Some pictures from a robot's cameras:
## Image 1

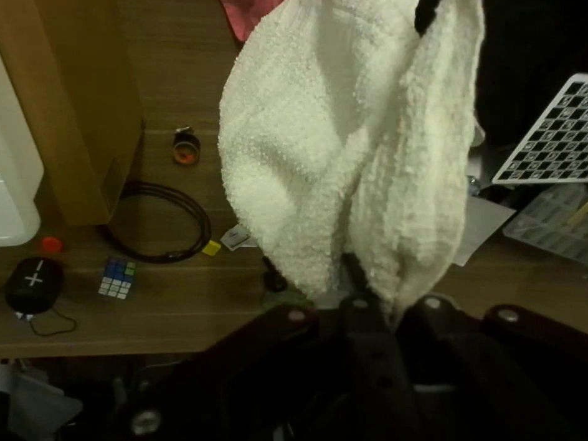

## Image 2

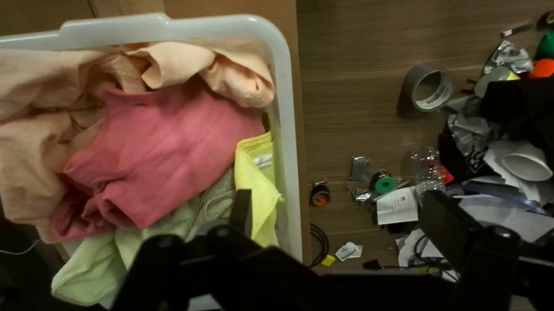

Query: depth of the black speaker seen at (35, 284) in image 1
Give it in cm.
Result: 89.1 centimetres.
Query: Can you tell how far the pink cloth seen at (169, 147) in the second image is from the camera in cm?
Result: 29.2 centimetres.
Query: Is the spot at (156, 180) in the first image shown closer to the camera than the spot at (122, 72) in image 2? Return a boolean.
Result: False
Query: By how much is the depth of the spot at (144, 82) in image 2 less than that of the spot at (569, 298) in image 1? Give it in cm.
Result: 86.0 centimetres.
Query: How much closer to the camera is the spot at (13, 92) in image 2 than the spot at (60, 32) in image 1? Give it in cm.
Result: 19.2 centimetres.
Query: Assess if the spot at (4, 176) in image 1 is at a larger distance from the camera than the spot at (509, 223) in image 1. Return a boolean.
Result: False
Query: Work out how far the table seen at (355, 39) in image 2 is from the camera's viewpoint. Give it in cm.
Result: 60.5 centimetres.
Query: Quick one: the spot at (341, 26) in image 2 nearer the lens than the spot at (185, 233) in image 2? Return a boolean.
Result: False
